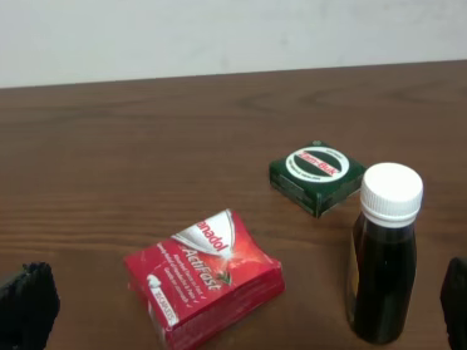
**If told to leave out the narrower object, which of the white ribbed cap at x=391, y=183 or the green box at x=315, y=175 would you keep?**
the green box

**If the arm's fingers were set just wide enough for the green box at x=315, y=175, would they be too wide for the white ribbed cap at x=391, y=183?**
yes

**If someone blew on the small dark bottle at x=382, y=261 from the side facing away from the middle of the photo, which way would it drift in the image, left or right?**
left

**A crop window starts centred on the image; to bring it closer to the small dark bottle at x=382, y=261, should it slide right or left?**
right

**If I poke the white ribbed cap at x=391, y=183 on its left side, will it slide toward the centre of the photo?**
no

